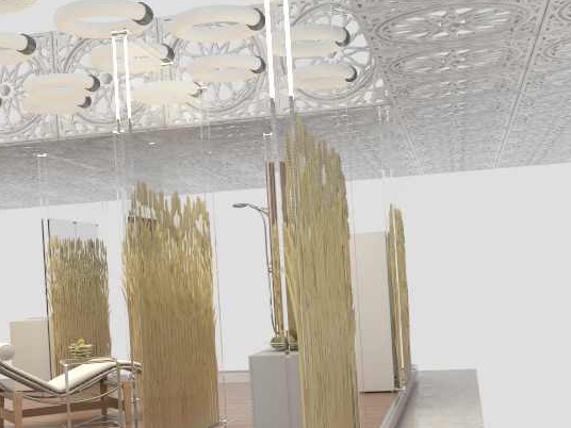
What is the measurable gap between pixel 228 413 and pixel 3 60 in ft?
11.3

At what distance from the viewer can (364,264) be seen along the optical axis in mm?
8699

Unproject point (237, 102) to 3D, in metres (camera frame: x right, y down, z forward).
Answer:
(-0.52, -1.18, 10.17)

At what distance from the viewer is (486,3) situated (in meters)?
6.31

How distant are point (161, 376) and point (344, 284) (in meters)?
1.59

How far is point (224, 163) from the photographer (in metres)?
13.5

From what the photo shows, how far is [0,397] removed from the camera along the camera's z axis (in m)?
7.63

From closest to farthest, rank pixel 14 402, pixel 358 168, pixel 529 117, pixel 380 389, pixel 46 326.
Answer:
pixel 14 402 < pixel 380 389 < pixel 46 326 < pixel 529 117 < pixel 358 168

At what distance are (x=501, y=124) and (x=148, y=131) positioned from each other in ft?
22.1

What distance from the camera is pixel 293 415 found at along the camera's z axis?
136 inches

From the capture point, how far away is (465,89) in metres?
9.24

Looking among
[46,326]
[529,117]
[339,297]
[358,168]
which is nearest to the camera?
[339,297]

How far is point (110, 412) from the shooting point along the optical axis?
8.25 m

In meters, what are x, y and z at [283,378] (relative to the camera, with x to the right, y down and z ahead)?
(-0.01, 0.78, 4.46)

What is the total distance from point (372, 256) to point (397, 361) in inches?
41.1

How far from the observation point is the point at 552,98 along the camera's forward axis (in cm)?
1006

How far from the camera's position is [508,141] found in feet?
43.3

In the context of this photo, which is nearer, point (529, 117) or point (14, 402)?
point (14, 402)

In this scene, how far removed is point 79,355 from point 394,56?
11.2 feet

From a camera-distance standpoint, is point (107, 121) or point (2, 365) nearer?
point (2, 365)

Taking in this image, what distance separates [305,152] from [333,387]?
1.04 meters

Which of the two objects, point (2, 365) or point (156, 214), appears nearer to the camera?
point (156, 214)

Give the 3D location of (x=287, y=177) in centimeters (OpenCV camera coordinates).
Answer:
(0, -14, 353)
